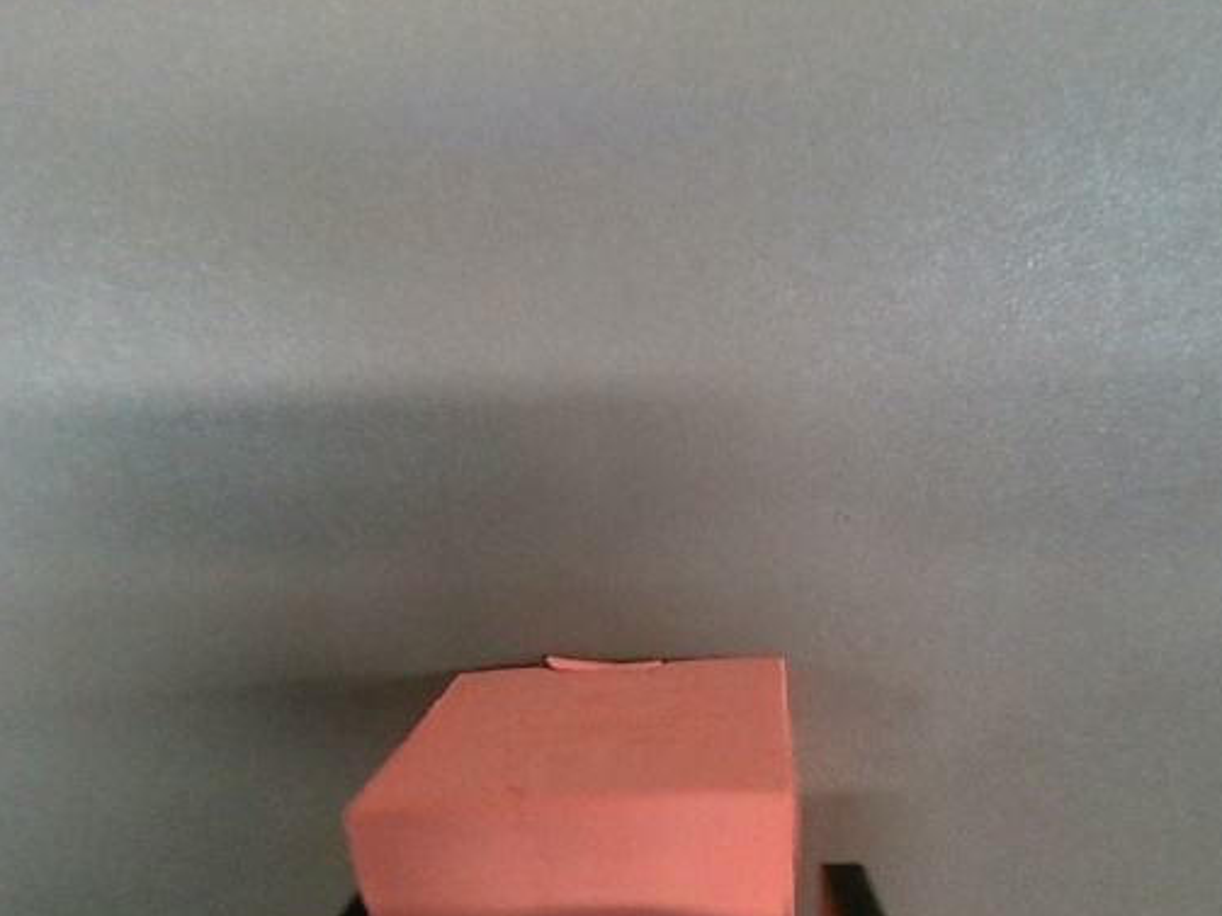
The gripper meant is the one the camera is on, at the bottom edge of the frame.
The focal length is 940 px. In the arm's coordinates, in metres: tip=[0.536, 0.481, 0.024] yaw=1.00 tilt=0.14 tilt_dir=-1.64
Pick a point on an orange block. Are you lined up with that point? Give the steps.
Orange block: pixel (591, 873)
Where the gripper would land: (619, 900)
Offset right in the picture ≈ 0.004 m
Offset up in the picture ≈ 0.025 m
Picture right, in the arm's axes = (cos(yaw), sin(yaw)) = (cos(1.00), sin(1.00)) = (0.540, 0.841)
Picture up, in the arm's axes = (-sin(yaw), cos(yaw)) = (-0.841, 0.540)
Move = offset right * picture right + offset up * picture up = 0.004 * (0.540, 0.841) + 0.025 * (-0.841, 0.540) = (-0.019, 0.017) m
Goal = tip + move = (0.536, 0.481) + (-0.019, 0.017) = (0.517, 0.498) m
Length of the move = sqrt((-0.019)^2 + 0.017^2) = 0.025 m
Lined up (within 0.02 m)? 0.025 >= 0.02, so no
